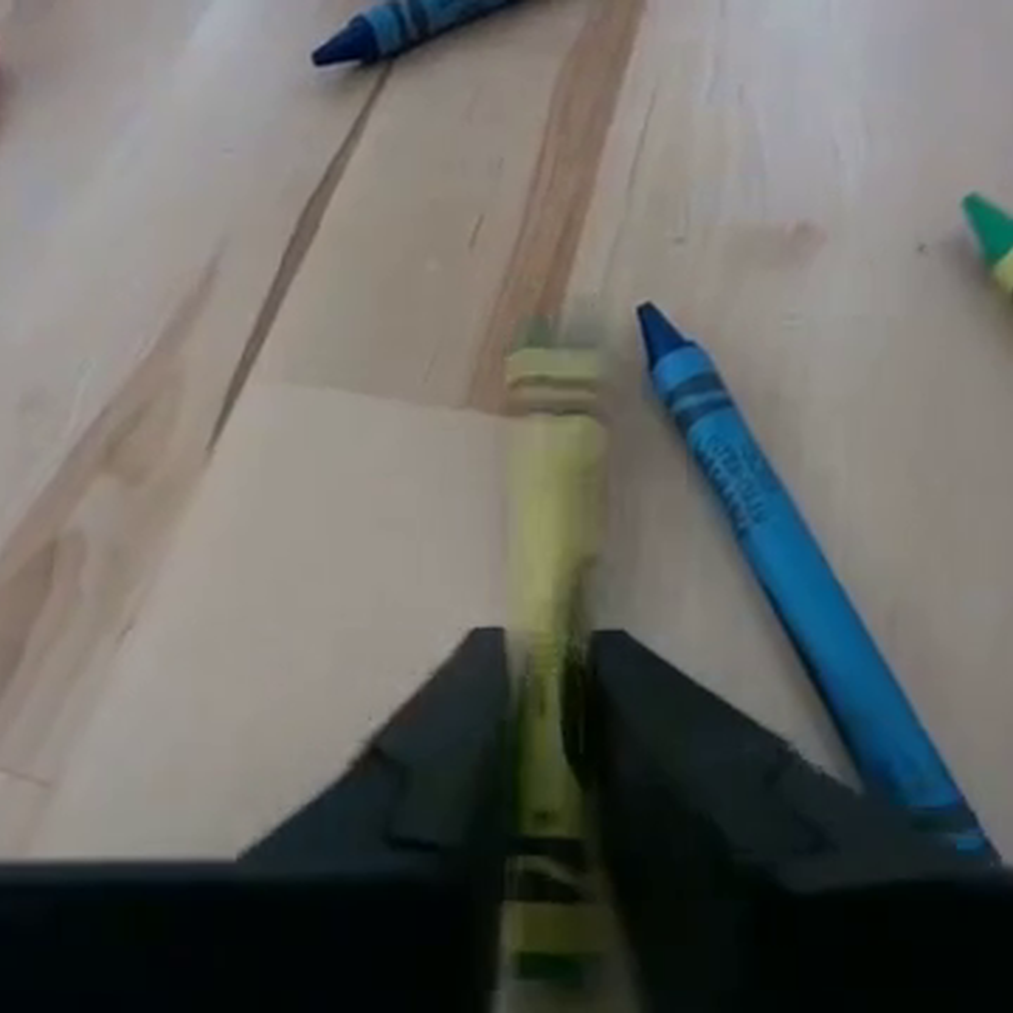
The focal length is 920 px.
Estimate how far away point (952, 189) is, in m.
0.139
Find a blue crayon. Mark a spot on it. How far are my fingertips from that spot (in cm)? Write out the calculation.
Where the fingertips would meet: at (554, 674), depth ≈ 11.0 cm
Blue crayon: at (797, 589), depth ≈ 10.3 cm
Forward = object depth − fingertip depth = 10.3 − 11.0 = -0.7 cm
Right of the fingertips ≈ 2.7 cm
Down from the fingertips ≈ -1.1 cm
Total distance = √(forward² + right² + down²) = √((-0.7)² + 2.7² + (-1.1)²) = 3.0 cm
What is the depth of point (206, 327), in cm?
13.4
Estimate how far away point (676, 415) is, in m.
0.117
